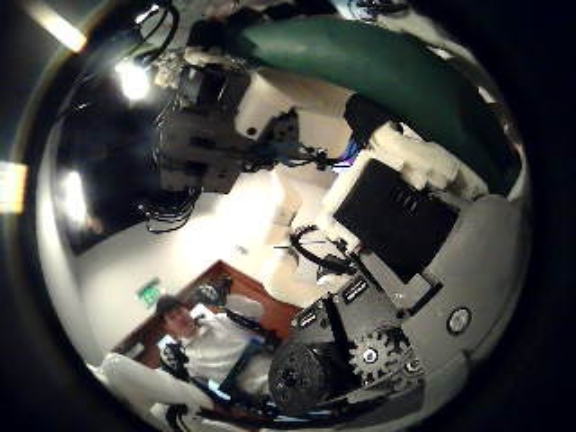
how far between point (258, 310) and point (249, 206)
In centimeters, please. 196.1 centimeters
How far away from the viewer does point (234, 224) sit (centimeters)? 223.2 centimeters
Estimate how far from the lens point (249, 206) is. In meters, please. 2.411 meters
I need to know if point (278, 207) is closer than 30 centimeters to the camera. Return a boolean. False
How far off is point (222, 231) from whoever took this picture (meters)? 2.048 meters
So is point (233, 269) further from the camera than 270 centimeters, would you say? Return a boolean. False
